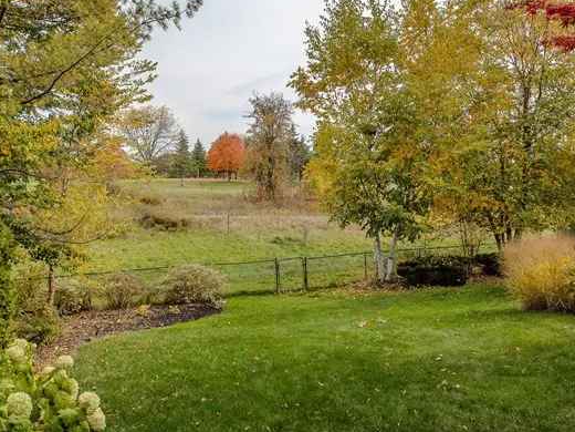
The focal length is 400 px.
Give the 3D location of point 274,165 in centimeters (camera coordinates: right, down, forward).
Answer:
(-86, -343, 2712)

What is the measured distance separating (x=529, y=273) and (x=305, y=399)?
5236mm

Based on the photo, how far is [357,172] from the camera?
11.2 metres

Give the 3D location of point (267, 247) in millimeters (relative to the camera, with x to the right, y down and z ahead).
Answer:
(-944, 1452, 18659)

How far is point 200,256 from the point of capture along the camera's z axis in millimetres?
16978

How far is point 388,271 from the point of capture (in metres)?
12.1

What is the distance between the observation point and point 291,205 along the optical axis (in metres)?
27.0

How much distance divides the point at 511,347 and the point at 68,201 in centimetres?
753

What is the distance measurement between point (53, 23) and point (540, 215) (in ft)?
40.3

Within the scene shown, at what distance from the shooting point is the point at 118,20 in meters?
5.16

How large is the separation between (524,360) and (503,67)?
10.1m

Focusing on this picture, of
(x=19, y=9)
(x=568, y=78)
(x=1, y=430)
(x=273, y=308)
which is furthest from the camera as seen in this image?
(x=568, y=78)

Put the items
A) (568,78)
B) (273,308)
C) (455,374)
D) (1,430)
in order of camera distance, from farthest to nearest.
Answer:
(568,78) > (273,308) > (455,374) > (1,430)

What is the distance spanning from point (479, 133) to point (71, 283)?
37.8 ft

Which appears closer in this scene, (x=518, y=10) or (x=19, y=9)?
(x=19, y=9)

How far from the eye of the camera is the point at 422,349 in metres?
5.51

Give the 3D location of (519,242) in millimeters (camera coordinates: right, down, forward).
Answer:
(5382, 599, 9267)

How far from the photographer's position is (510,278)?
8047mm

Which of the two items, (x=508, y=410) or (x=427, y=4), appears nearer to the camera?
(x=508, y=410)

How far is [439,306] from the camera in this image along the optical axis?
8.66 metres

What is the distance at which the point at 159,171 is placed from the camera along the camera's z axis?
39120 millimetres

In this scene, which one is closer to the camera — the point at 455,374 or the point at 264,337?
the point at 455,374

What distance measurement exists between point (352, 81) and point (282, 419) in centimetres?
1024
